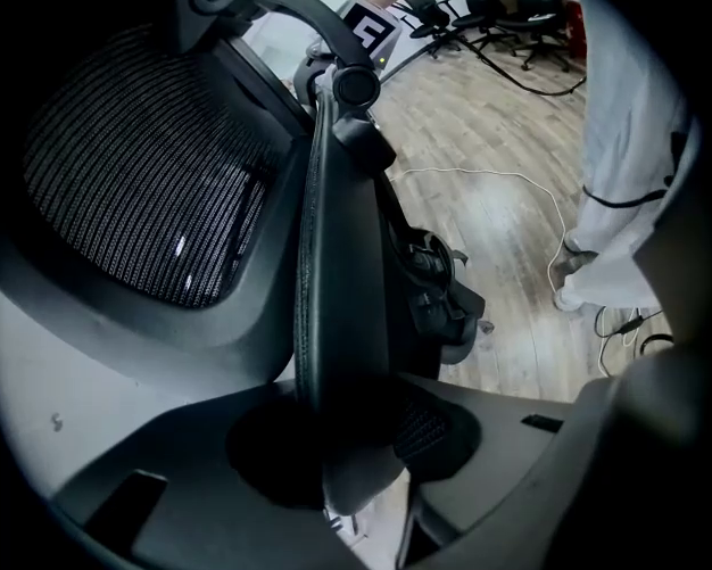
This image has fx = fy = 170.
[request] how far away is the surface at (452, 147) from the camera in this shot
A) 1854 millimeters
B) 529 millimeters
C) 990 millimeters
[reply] C
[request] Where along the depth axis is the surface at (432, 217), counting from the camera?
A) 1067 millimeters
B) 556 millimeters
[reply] A
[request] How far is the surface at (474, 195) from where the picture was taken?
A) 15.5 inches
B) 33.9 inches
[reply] B
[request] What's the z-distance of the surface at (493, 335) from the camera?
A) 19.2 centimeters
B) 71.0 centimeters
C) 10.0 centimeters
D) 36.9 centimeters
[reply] B
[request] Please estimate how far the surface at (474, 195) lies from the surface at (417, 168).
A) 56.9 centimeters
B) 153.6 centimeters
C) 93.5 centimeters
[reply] A
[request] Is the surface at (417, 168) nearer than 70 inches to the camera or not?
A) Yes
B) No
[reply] A
